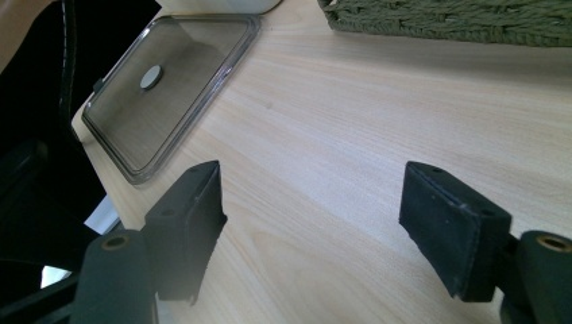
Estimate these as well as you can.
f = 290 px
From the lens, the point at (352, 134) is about 6.8 inches away.
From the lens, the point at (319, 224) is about 6.2 inches away.
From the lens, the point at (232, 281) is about 6.7 inches away.
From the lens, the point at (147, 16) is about 47.3 inches away.
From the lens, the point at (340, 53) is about 8.3 inches away.
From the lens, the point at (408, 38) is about 7.2 inches away.
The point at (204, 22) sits 14.4 inches from the camera.
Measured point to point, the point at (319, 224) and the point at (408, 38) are 5.1 inches apart.
